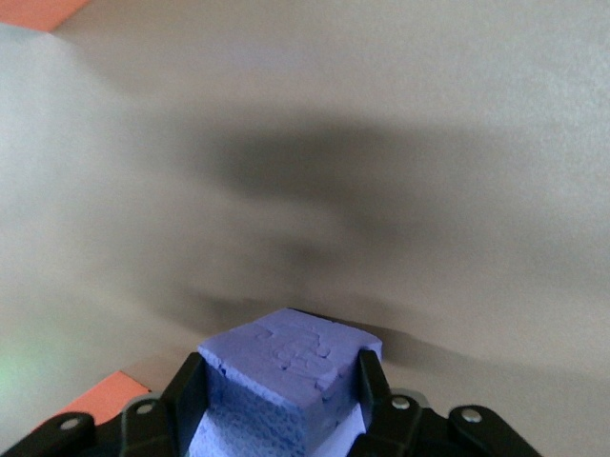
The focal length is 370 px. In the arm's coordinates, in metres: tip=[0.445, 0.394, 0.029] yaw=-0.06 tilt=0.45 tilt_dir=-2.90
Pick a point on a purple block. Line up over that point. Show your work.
Purple block: at (282, 380)
Spot straight below the gripper: (282, 364)
Offset right in the picture ≈ 0.016 m
Offset up in the picture ≈ 0.017 m (as if seen from straight overhead; perspective puts the point's pixel below the landing spot)
Picture right, in the arm's axes = (cos(yaw), sin(yaw)) = (cos(-0.06), sin(-0.06)) = (0.998, -0.060)
Picture up, in the arm's axes = (-sin(yaw), cos(yaw)) = (0.060, 0.998)
Move = offset right × picture right + offset up × picture up = 0.016 × (0.998, -0.060) + 0.017 × (0.060, 0.998) = (0.017, 0.016) m
New position = tip + move = (0.445, 0.394) + (0.017, 0.016) = (0.462, 0.410) m
Length of the move = √(0.017² + 0.016²) = 0.023 m
Lined up to begin with (within 0.02 m)? 0.023 ≥ 0.02, so no
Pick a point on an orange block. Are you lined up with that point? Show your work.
Orange block: at (107, 399)
Spot straight below the gripper: (282, 364)
Offset right in the picture ≈ -0.138 m
Offset up in the picture ≈ -0.069 m
Picture right, in the arm's axes = (cos(yaw), sin(yaw)) = (cos(-0.06), sin(-0.06)) = (0.998, -0.060)
Picture up, in the arm's axes = (-sin(yaw), cos(yaw)) = (0.060, 0.998)
Move = offset right × picture right + offset up × picture up = -0.138 × (0.998, -0.060) + (-0.069) × (0.060, 0.998) = (-0.142, -0.061) m
New position = tip + move = (0.445, 0.394) + (-0.142, -0.061) = (0.303, 0.333) m
Length of the move = √((-0.142)² + (-0.061)²) = 0.155 m
Lined up (within 0.02 m)? 0.155 ≥ 0.02, so no
